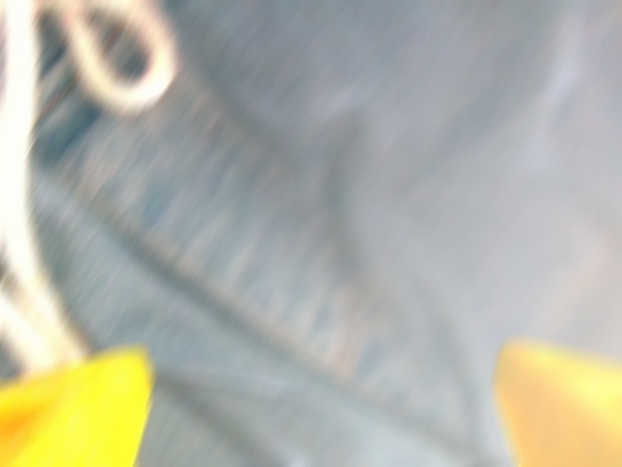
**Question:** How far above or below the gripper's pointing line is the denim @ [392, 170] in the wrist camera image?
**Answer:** up 12 mm

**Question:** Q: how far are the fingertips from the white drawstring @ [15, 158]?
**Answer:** roughly 107 mm

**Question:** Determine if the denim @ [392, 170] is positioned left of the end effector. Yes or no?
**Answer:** no

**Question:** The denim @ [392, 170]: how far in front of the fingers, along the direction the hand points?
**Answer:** roughly 96 mm

